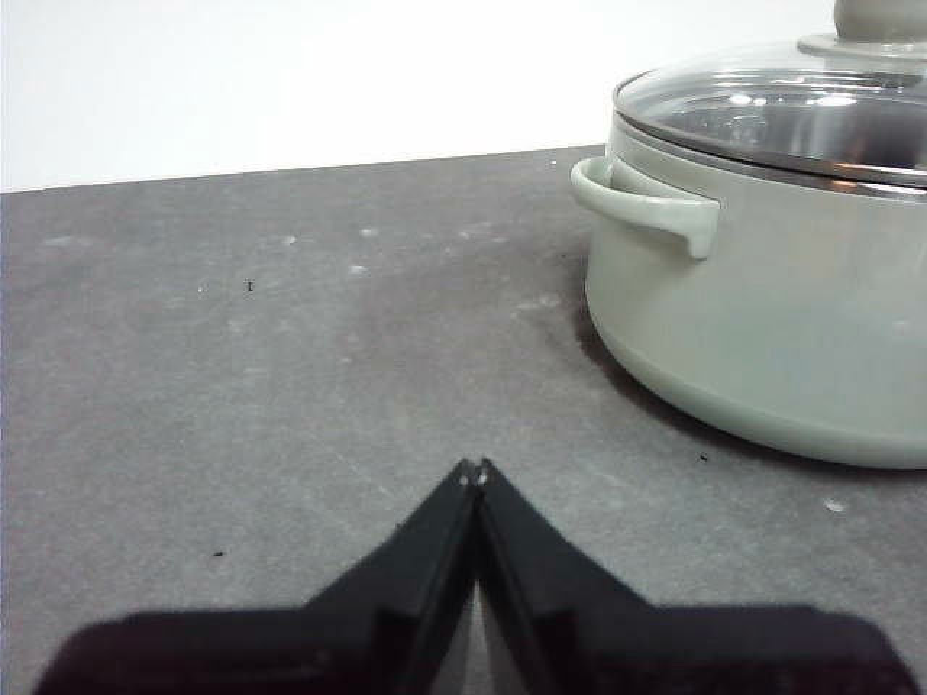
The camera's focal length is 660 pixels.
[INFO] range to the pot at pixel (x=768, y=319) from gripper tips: 17.8 centimeters.
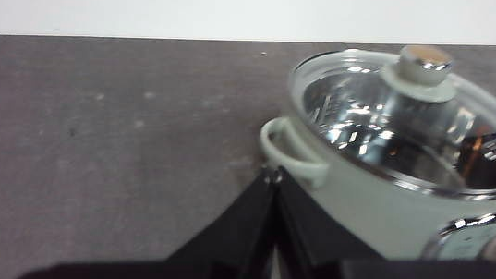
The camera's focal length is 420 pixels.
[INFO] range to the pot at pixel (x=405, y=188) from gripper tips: 20.3 centimeters.
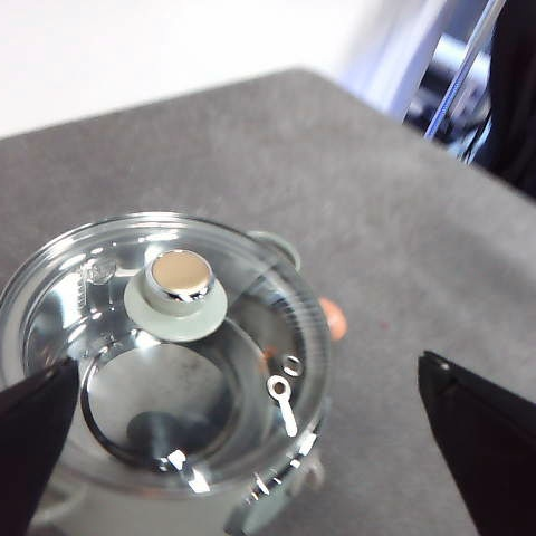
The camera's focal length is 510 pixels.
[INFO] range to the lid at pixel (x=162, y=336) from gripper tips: 20.8 centimeters.
